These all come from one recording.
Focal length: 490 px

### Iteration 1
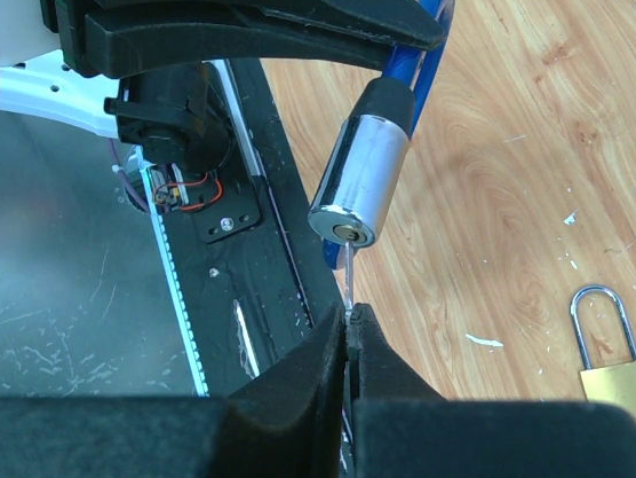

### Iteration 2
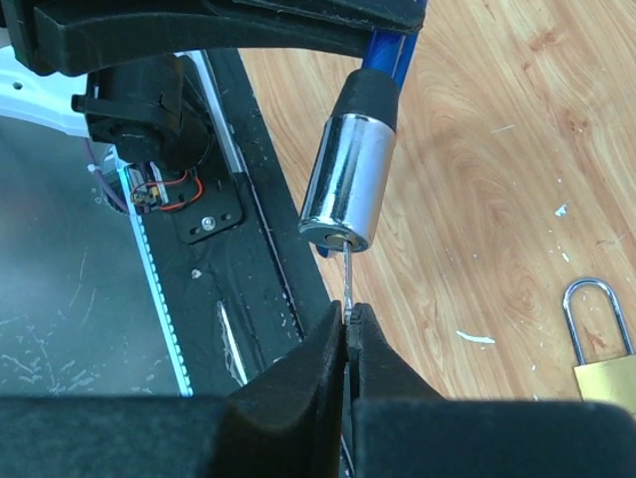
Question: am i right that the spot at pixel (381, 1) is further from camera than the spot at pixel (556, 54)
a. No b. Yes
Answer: a.

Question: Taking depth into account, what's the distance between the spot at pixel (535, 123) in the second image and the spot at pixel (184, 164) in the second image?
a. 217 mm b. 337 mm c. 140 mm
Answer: b.

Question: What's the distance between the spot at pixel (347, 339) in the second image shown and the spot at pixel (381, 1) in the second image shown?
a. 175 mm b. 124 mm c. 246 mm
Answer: b.

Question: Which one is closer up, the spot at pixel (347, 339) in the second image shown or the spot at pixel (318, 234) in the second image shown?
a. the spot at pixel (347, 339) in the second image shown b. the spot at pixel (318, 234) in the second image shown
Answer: a.

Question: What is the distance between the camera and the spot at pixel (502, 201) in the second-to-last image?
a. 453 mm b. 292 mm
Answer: a.

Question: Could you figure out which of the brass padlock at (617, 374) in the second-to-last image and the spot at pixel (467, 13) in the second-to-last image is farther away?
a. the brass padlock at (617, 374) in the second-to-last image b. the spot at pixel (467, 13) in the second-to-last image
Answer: b.

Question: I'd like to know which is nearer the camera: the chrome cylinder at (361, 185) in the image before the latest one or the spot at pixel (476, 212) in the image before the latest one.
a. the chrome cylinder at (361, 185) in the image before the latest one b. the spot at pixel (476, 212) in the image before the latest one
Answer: a.

